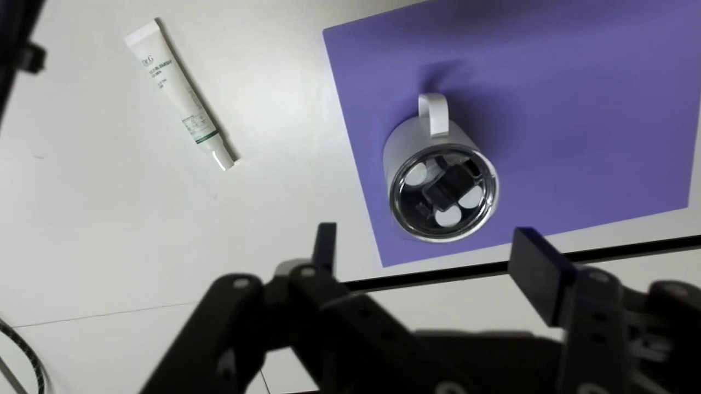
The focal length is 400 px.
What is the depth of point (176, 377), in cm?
8.0
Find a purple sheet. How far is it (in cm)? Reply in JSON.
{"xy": [566, 75], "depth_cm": 36.6}
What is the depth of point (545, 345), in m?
0.094
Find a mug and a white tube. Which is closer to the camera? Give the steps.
Mug: at (441, 178), depth ≈ 31.2 cm
White tube: at (147, 44), depth ≈ 35.0 cm
Comparison: 31.2 < 35.0
Closer to the camera: mug
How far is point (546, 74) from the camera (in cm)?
36.5
